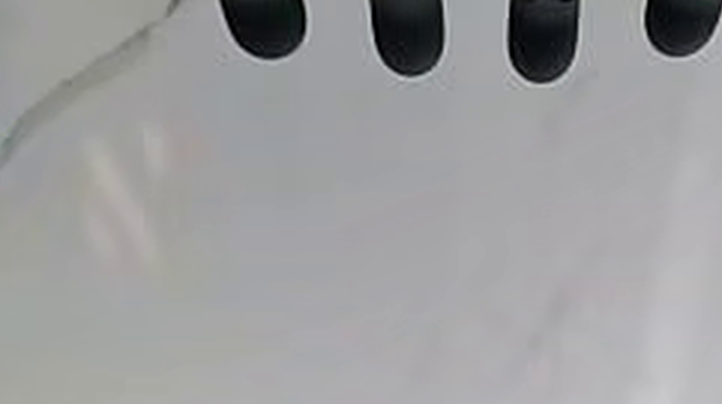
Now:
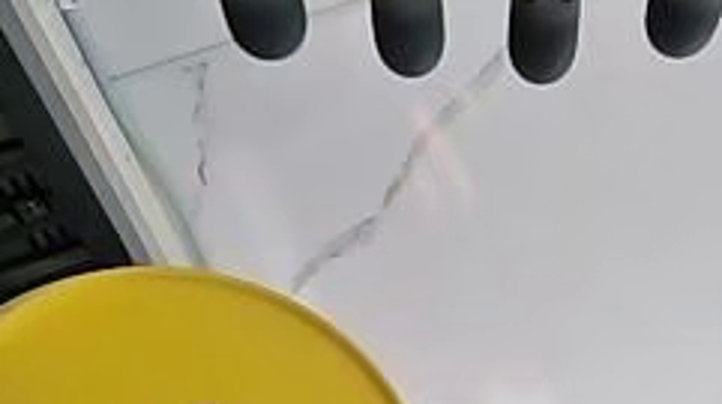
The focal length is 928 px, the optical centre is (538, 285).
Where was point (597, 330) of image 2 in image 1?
[249, 380]
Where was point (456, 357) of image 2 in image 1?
[59, 399]
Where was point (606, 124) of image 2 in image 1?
[284, 138]
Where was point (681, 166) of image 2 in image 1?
[367, 200]
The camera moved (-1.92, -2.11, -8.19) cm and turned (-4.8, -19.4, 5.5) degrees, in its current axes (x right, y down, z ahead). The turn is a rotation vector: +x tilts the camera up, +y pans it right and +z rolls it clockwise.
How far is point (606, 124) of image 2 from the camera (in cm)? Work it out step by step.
Same point in image 1: (284, 138)
Lens distortion: small
Corrected for the turn = (284, 138) rotated by (4.8, 19.4, -5.5) degrees = (586, 73)
Disparity in y = 73 - 124 = -51 px
Pixels from centre = 73 - 285 = -212 px
Depth = (focal length × move down - pixels from centre × move ahead) / disparity = (928 × (-2.11) - (-212) × (-8.19)) / (-51) = (-1958.08 - 1736.28) / (-51) = -3694.36 / (-51) = 72.4 cm
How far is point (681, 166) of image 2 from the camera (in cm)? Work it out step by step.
Same point in image 1: (367, 200)
Lens distortion: small
Corrected for the turn = (367, 200) rotated by (4.8, 19.4, -5.5) degrees = (673, 123)
Disparity in y = 123 - 166 = -43 px
Pixels from centre = 123 - 285 = -162 px
Depth = (focal length × move down - pixels from centre × move ahead) / disparity = (928 × (-2.11) - (-162) × (-8.19)) / (-43) = (-1958.08 - 1326.78) / (-43) = -3284.86 / (-43) = 76.4 cm
